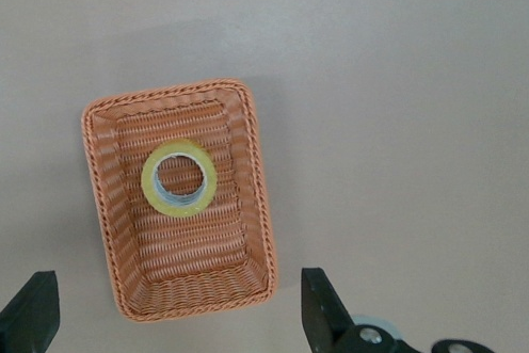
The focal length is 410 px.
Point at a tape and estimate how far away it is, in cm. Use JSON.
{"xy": [177, 205], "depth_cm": 62.1}
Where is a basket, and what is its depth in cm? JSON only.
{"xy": [175, 268], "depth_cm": 67.3}
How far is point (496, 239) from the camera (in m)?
0.672
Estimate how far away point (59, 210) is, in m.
0.656
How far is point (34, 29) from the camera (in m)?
0.620
